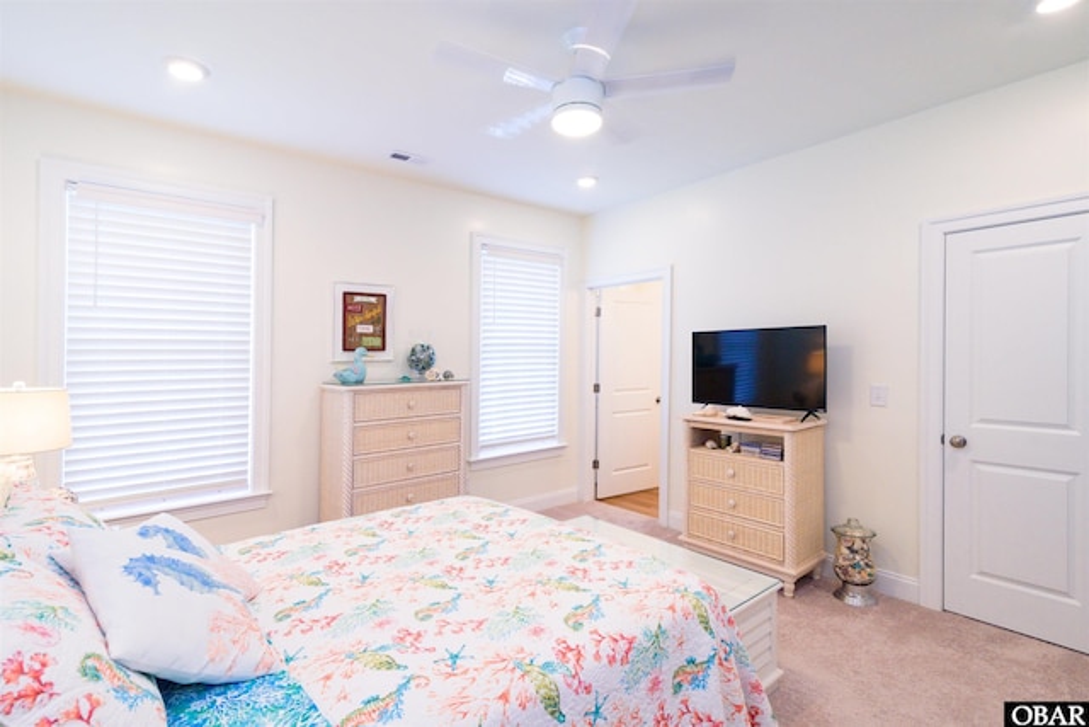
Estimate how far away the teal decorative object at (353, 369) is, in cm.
359.4
